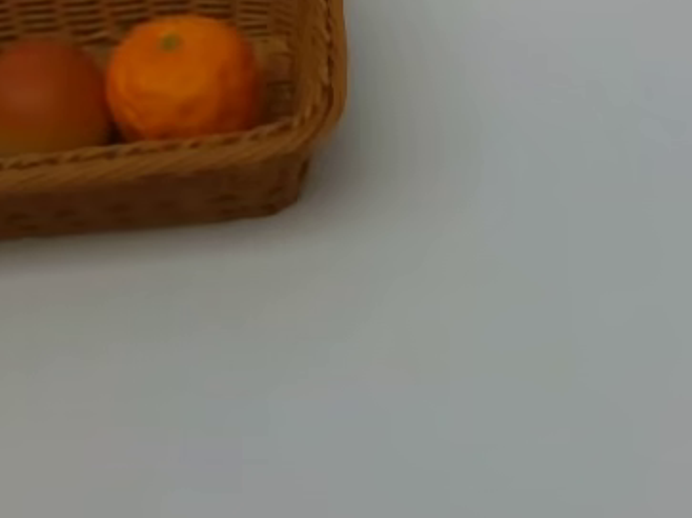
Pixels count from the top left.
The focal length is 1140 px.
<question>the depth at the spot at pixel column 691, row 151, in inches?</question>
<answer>22.2 in</answer>
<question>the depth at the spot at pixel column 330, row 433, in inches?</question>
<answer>18.4 in</answer>
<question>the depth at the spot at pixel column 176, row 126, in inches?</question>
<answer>21.5 in</answer>
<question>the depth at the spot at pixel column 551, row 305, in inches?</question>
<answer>19.8 in</answer>
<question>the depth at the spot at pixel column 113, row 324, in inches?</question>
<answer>20.6 in</answer>
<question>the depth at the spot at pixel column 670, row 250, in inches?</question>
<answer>20.4 in</answer>
